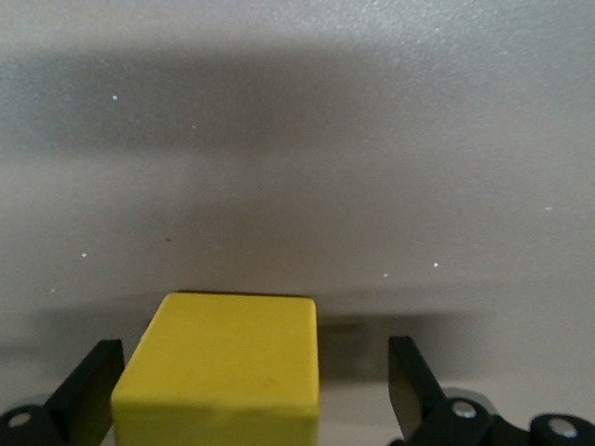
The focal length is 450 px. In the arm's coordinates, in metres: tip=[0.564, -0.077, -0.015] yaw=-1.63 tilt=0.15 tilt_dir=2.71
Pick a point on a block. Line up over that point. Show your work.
Block: at (220, 372)
Where the gripper would land: (257, 349)
Error right in the image ≈ -0.004 m
Error up in the image ≈ 0.022 m (measured parallel to the ground, though from here the point appears below the landing spot)
Image right, in the arm's axes = (cos(yaw), sin(yaw)) = (cos(-1.63), sin(-1.63)) = (-0.059, -0.998)
Image up, in the arm's axes = (-sin(yaw), cos(yaw)) = (0.998, -0.059)
Move = error right × image right + error up × image up = -0.004 × (-0.059, -0.998) + 0.022 × (0.998, -0.059) = (0.022, 0.003) m
Target = tip + move = (0.564, -0.077) + (0.022, 0.003) = (0.586, -0.074) m
Distance to move = √(0.022² + 0.003²) = 0.022 m
Lined up to begin with (within 0.02 m)? 0.022 ≥ 0.02, so no
